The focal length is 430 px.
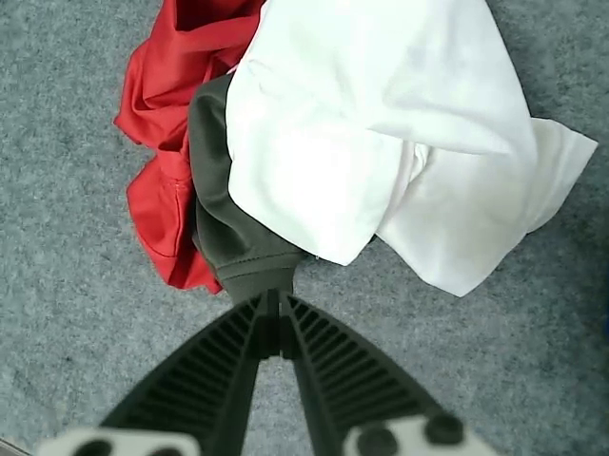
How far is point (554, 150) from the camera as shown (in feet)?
0.77

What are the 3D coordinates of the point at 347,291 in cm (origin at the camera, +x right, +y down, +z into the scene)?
(2.9, 4.1, 28.1)

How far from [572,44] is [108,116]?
313mm

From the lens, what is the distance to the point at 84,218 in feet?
1.04

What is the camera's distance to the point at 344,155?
0.19 m

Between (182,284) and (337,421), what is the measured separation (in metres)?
0.23

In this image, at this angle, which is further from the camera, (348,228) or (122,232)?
(122,232)

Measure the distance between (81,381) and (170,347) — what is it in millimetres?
74

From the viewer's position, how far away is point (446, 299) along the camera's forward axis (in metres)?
0.27

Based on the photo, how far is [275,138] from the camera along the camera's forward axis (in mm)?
206

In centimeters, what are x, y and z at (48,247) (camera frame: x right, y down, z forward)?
(-19.1, 1.4, 32.2)

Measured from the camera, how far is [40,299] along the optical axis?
32.2 centimetres

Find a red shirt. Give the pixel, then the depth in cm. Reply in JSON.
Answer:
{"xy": [171, 104], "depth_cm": 26.9}

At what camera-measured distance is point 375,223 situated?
0.20 m

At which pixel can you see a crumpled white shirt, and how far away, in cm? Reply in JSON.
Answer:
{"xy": [381, 123], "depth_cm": 18.1}

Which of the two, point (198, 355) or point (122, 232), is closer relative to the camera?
point (198, 355)

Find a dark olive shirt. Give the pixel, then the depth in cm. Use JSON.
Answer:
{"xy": [233, 237], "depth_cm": 22.3}

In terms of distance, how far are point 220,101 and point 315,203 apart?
0.228ft

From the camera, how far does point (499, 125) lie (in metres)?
0.19

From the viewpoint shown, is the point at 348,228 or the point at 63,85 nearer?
the point at 348,228
